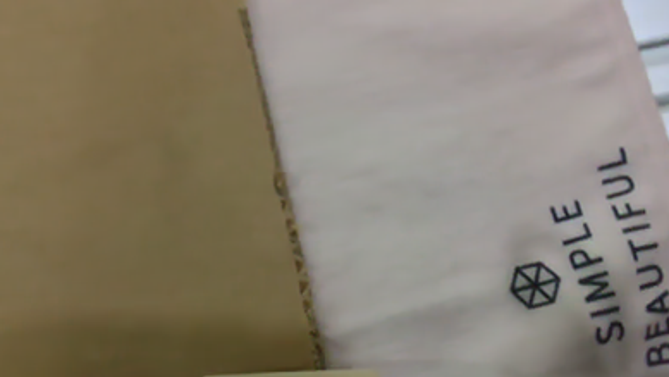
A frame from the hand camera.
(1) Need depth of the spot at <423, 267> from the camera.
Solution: It's 0.295m away.
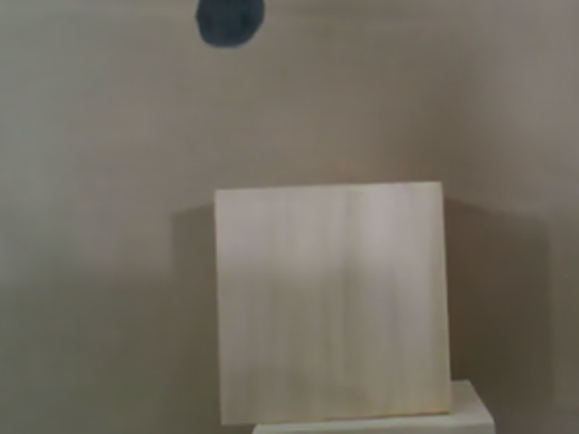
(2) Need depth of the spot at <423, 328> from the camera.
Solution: It's 0.189m away.
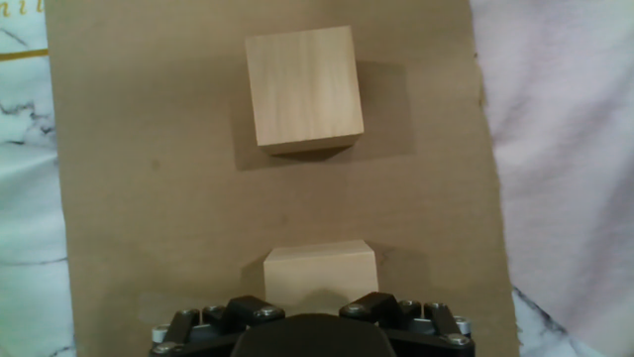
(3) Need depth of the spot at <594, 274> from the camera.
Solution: It's 0.305m away.
